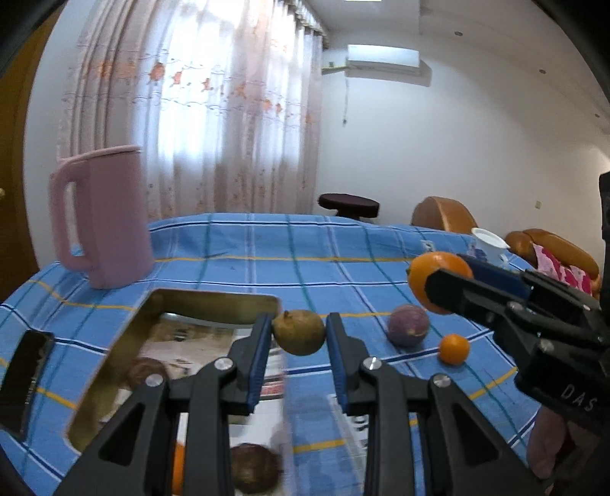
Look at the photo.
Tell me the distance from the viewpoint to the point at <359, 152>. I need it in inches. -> 91.3 inches
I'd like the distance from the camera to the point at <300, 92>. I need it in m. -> 1.793 meters
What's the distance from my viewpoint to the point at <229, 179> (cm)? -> 133.6 centimeters
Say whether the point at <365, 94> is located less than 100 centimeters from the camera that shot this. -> No
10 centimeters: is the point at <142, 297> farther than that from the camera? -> Yes
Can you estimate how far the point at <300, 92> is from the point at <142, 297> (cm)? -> 225.1 centimeters
